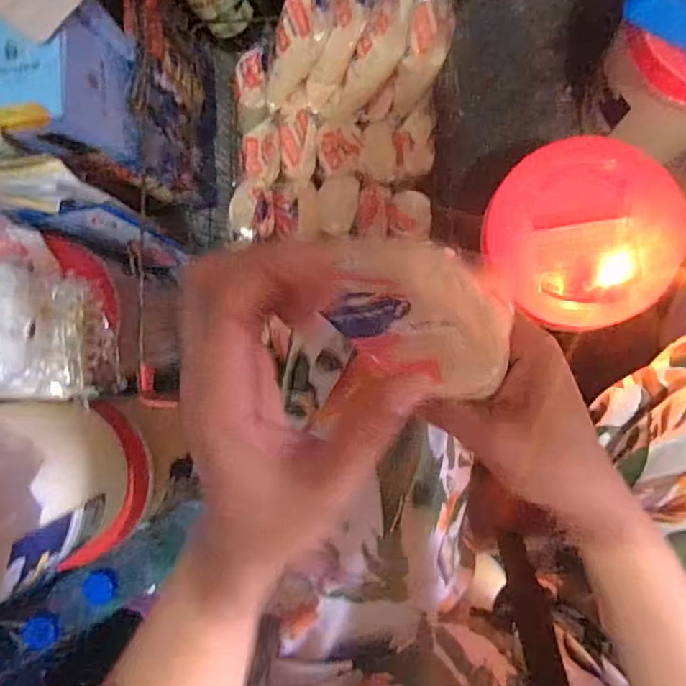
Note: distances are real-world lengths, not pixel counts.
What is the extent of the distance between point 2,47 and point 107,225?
0.572 feet

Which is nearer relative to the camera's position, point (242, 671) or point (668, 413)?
point (242, 671)

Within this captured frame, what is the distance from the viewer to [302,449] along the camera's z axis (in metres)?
0.183

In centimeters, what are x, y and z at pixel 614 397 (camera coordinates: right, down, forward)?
(20.1, 4.0, 39.3)

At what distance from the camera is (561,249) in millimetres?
465

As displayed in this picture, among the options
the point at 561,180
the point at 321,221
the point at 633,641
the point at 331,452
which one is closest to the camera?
the point at 331,452

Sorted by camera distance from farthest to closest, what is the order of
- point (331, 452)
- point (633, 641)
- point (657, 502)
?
1. point (657, 502)
2. point (633, 641)
3. point (331, 452)

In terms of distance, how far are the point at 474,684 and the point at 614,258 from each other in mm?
340

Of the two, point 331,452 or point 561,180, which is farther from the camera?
point 561,180

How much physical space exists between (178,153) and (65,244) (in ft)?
0.613

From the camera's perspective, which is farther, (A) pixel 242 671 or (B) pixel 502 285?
(B) pixel 502 285

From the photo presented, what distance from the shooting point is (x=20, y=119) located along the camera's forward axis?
46.5 centimetres

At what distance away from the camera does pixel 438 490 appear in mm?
353

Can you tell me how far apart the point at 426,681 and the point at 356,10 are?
58.9 cm

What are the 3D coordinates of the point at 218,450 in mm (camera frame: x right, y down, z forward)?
(-41, 36, 182)

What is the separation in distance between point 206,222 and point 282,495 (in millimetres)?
632

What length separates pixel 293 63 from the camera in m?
0.592

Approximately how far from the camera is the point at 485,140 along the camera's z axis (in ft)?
2.335

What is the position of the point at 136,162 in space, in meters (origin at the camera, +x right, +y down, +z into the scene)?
(-0.212, -0.187, 0.562)

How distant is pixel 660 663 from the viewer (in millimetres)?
246

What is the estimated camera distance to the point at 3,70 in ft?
1.531

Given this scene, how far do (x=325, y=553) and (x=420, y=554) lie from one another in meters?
0.064

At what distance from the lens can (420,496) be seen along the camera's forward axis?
0.346m
